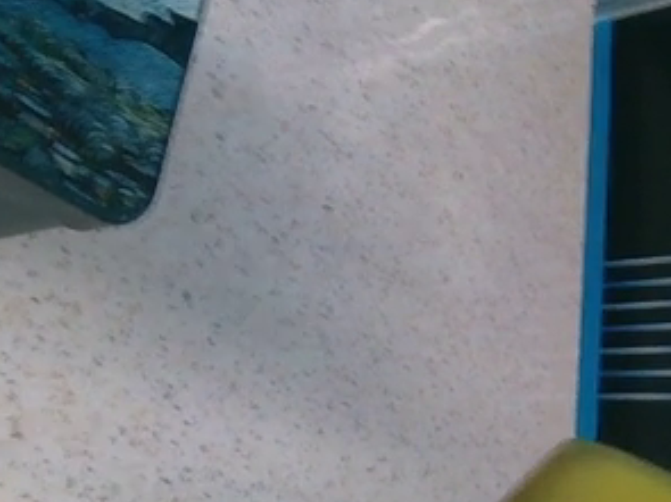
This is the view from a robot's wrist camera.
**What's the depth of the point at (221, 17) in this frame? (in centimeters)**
36.6 cm.

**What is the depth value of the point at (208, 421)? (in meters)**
0.334 m.

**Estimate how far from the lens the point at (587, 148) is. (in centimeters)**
72.4 cm.

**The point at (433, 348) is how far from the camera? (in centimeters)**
47.8 cm.

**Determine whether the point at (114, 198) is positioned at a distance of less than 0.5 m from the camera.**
Yes.

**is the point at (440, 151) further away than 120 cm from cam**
No.

